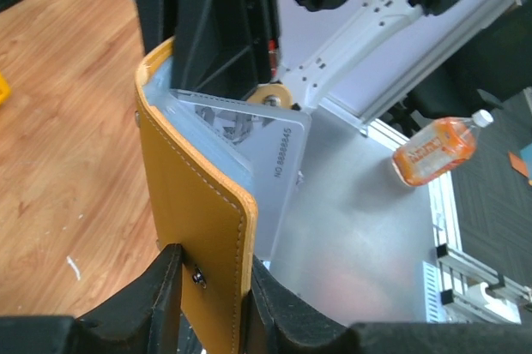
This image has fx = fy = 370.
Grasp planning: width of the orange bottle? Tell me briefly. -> About 4.0 inches across.
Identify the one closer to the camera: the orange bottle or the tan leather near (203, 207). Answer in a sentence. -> Pretty sure it's the tan leather.
